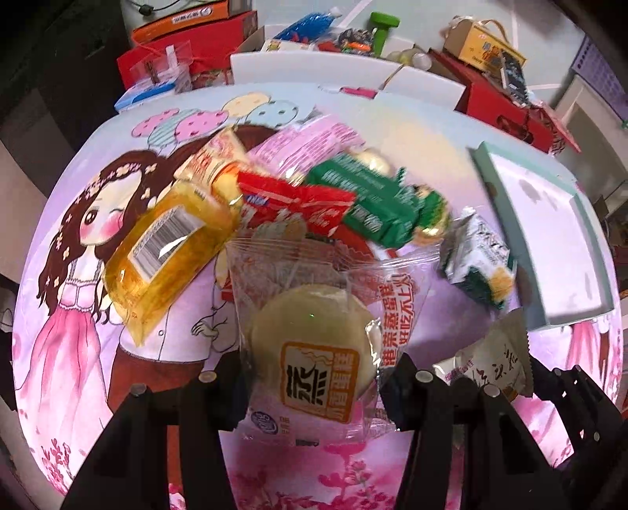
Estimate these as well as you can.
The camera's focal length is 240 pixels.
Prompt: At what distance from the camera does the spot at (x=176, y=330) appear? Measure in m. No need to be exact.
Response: 0.14 metres

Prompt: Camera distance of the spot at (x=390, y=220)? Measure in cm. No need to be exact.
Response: 13 centimetres

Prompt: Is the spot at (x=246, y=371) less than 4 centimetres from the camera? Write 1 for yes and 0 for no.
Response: 0

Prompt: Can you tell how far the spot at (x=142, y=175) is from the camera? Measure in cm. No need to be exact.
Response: 19 centimetres

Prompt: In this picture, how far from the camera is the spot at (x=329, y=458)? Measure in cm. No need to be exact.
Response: 12 centimetres

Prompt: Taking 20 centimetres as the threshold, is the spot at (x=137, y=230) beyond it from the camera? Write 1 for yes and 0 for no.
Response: 0

